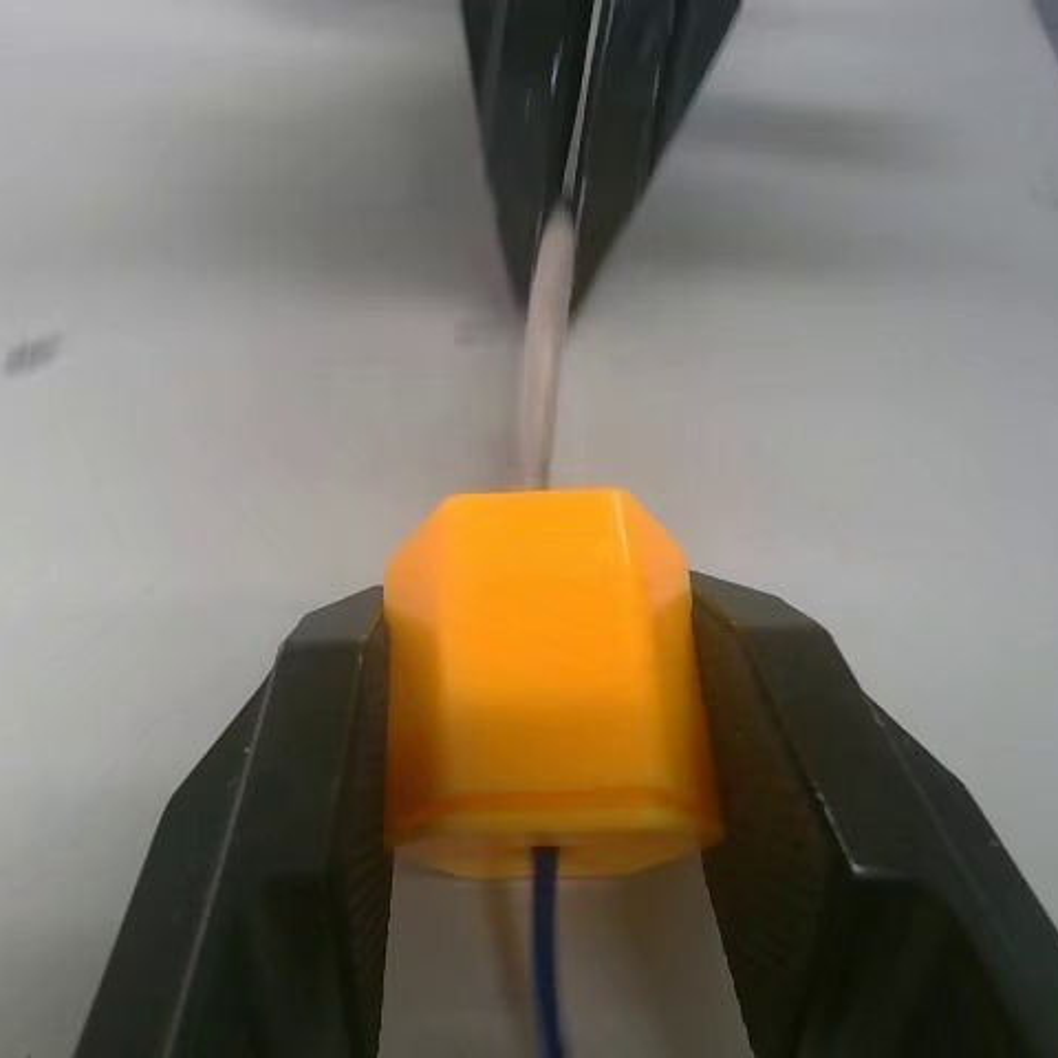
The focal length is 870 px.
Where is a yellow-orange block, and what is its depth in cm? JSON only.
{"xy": [545, 673], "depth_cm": 7.6}
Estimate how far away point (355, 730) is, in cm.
6.8
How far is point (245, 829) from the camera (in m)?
0.06
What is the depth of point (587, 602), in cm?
8.0
